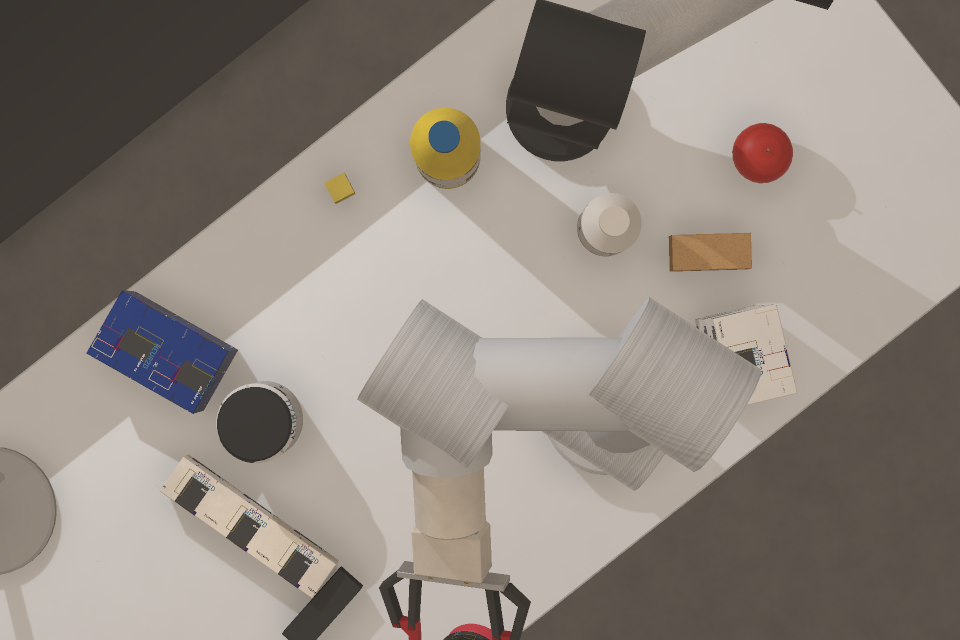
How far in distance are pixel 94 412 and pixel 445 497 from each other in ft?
1.77

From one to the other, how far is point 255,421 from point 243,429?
0.57 inches

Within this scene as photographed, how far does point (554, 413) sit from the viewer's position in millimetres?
1547

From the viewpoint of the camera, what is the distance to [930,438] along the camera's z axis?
2901mm

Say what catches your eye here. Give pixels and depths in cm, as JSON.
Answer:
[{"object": "jar", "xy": [259, 421], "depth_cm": 188.3}, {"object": "block", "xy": [324, 607], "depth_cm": 196.0}]

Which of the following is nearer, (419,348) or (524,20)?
(419,348)

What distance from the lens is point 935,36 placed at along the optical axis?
9.521 feet

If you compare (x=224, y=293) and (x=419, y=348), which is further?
(x=224, y=293)

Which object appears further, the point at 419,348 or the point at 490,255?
the point at 490,255

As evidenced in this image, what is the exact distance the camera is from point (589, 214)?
1886 mm

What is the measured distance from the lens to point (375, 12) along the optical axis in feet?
9.52

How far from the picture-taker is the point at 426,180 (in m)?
1.98

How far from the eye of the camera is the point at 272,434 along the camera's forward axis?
1883mm

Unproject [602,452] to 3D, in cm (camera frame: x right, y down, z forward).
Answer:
(11.9, 12.8, 180.6)

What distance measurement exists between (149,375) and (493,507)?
1.275ft

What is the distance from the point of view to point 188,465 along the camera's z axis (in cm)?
194.9

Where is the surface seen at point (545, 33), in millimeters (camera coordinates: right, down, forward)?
(54, -234, 1523)

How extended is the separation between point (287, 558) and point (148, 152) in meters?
1.12
